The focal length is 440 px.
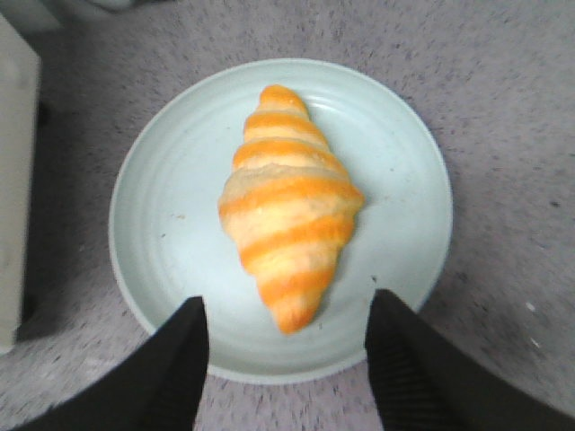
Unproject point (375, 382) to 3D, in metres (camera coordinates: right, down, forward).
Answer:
(0.021, 0.043, 0.108)

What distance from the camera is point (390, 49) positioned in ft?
1.108

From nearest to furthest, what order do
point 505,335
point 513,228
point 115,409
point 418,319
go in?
point 115,409 → point 418,319 → point 505,335 → point 513,228

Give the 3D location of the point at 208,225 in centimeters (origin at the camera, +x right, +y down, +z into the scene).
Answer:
(-5.4, 1.3, 28.9)

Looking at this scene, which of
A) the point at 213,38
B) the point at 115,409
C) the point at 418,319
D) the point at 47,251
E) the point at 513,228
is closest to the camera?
the point at 115,409

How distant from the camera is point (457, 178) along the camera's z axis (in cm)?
29.0

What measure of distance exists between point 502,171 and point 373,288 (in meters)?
0.118

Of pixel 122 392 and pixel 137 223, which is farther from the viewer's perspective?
pixel 137 223

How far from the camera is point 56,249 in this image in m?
0.300

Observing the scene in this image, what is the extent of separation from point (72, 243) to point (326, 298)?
0.579 feet

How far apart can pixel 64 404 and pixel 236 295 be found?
20.0 cm

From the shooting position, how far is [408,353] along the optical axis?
8.3 centimetres

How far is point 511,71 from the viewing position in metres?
0.318

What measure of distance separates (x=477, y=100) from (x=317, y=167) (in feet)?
0.457

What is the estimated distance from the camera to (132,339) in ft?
0.880

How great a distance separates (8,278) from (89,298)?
49 millimetres

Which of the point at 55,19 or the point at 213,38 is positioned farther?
the point at 55,19

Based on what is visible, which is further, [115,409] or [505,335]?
[505,335]

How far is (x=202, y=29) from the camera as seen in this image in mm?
370

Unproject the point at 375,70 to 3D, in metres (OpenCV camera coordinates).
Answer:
(0.064, -0.102, 0.331)

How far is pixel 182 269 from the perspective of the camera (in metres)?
0.277

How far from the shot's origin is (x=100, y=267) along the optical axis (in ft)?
0.954

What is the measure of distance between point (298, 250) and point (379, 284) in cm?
5.4
